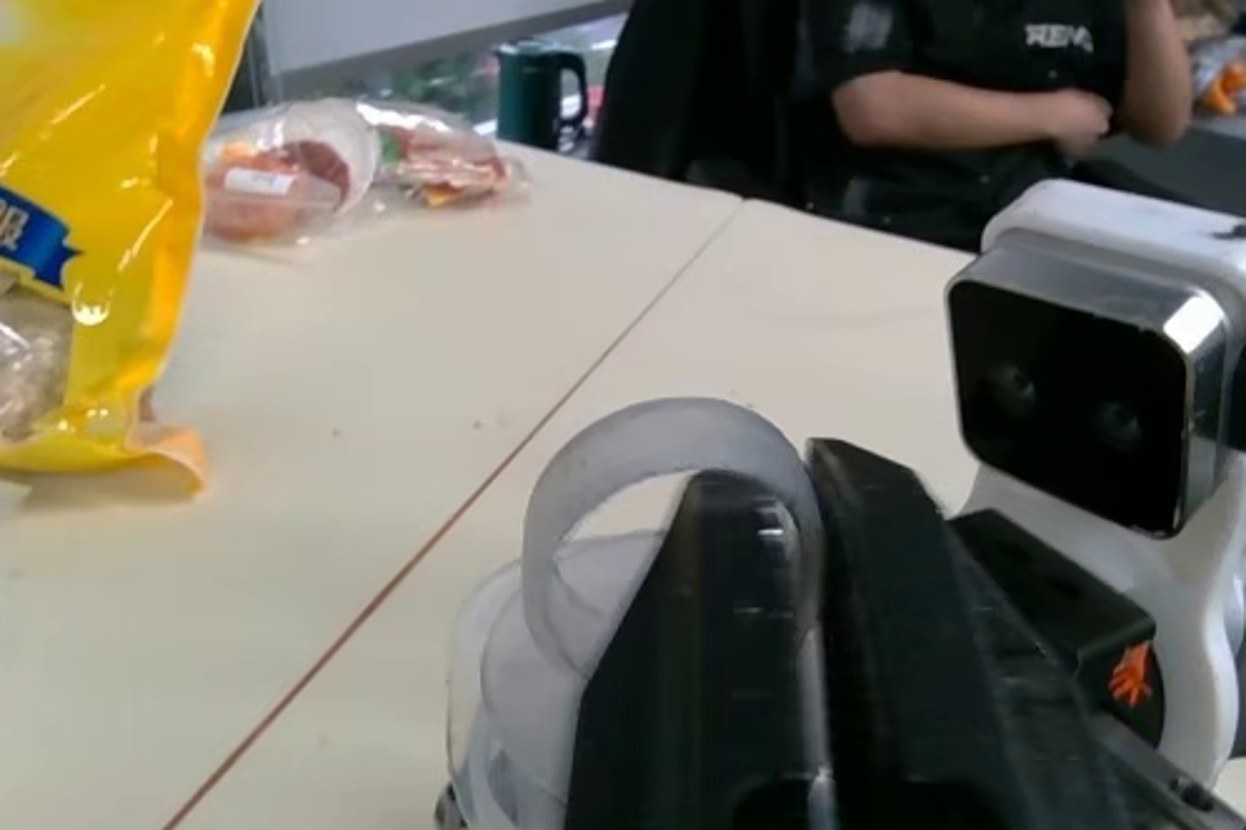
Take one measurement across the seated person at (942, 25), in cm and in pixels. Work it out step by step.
Physical span: about 43.4 cm
Opposite edges: (796, 25), (1177, 25)
Apparent span = 1177 - 796 = 381 px
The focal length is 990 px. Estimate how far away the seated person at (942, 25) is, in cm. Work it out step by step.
Distance from the camera = focal length * physical span / apparent span = 990 * 43.4 / 381 = 112.8 cm
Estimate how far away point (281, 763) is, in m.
0.31
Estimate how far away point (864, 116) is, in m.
1.14
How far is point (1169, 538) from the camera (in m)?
0.15
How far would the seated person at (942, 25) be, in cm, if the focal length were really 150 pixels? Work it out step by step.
Distance from the camera = focal length * physical span / apparent span = 150 * 43.4 / 381 = 17.1 cm
